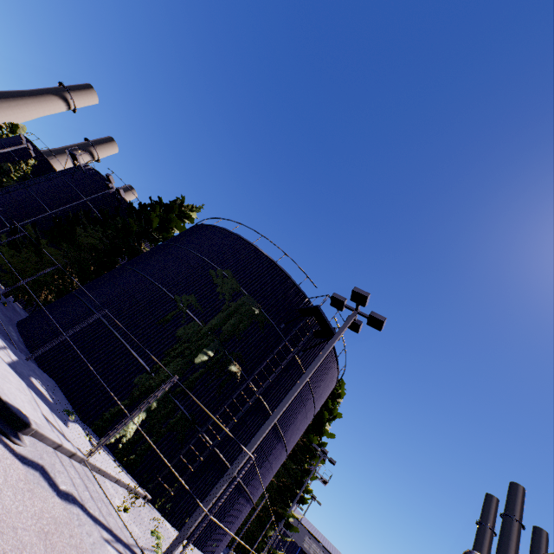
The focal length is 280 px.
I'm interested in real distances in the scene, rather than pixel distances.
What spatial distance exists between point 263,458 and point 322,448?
11828 mm

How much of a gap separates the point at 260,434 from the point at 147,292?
10047 mm

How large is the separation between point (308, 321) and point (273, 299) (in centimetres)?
273

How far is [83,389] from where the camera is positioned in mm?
11523

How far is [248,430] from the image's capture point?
1396 centimetres

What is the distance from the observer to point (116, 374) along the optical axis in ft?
39.7

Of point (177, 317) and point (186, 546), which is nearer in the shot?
point (186, 546)

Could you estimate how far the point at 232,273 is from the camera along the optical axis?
1648cm

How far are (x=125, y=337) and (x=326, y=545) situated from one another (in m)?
60.2

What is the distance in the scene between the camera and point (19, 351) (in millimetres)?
10953

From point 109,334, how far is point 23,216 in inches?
769

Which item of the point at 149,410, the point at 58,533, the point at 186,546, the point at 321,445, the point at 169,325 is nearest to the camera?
the point at 58,533

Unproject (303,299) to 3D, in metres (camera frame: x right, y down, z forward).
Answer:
(1.66, 1.39, 17.41)

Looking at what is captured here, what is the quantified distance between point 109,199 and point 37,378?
23093mm

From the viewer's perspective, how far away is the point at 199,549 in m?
12.5

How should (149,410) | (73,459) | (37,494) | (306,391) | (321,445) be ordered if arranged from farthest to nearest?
(321,445)
(306,391)
(149,410)
(73,459)
(37,494)

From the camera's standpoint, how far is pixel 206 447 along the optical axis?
1259 centimetres

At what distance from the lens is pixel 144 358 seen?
12.7 meters

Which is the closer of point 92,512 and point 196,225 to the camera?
point 92,512

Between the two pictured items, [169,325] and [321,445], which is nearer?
[169,325]

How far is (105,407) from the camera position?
11375mm

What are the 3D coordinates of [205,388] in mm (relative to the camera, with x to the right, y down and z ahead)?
(-3382, 5267, 13117)

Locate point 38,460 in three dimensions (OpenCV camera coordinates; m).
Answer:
(-4.82, 3.72, 5.60)
